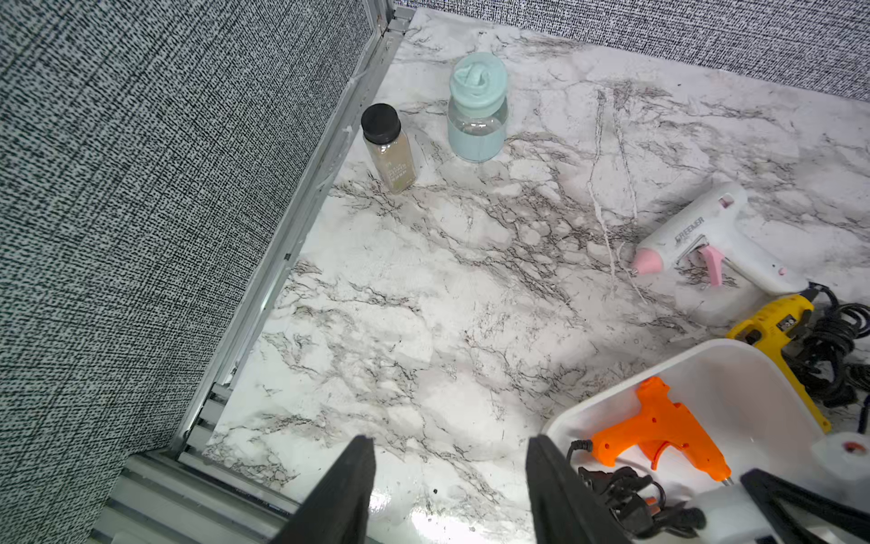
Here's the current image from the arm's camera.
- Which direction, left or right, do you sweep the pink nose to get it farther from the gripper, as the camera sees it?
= right
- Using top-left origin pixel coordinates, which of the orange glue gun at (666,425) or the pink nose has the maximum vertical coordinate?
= the orange glue gun
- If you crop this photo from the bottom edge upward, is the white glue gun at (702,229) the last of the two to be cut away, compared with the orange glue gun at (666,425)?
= yes
